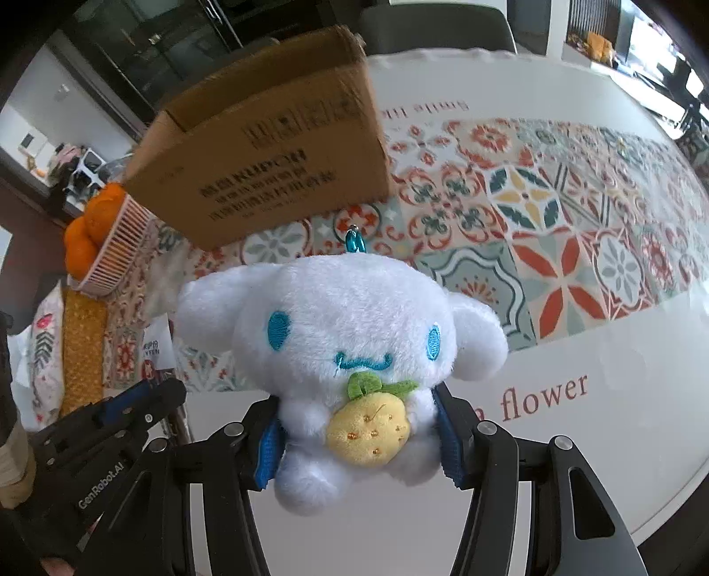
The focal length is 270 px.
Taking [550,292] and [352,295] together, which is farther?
[550,292]

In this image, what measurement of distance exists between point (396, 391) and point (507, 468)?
0.04 metres

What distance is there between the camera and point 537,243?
216 mm

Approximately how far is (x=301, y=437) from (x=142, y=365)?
34.2cm

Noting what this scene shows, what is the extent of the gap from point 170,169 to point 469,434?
0.26 m

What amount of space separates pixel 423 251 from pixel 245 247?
192 mm

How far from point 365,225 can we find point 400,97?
246 mm

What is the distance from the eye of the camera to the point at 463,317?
0.292 feet

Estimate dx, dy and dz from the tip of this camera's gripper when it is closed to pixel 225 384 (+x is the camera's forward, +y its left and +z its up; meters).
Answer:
(0.113, 0.134, -0.043)

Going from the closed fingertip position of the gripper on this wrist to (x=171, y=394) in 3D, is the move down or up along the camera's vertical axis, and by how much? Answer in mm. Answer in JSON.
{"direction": "down", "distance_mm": 19}

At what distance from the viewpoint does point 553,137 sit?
246 mm

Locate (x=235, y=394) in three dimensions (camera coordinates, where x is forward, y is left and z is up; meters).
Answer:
(0.236, 0.119, -0.087)

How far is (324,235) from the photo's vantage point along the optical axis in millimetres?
265

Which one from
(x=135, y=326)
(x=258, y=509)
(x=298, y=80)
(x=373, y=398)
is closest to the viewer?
(x=373, y=398)

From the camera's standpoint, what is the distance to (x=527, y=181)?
0.24m

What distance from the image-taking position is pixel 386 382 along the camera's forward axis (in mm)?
74

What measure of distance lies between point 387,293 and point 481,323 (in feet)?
0.13

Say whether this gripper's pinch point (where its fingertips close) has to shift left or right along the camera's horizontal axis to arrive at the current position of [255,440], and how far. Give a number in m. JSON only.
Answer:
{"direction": "left", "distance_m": 0.032}

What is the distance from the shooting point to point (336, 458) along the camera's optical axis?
0.242 ft

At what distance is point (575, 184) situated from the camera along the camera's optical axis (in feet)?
0.73

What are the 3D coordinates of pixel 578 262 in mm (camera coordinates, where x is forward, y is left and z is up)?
(200, -215, 42)

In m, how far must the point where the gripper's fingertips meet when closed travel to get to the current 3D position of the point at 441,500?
0.14

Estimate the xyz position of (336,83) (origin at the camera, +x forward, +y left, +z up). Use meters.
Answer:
(0.132, 0.014, 0.142)

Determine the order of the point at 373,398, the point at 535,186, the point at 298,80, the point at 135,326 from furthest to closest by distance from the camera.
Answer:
the point at 135,326 → the point at 535,186 → the point at 298,80 → the point at 373,398

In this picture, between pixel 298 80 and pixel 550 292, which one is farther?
pixel 550 292

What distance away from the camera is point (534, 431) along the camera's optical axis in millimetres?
172

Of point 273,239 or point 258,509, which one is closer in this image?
point 258,509
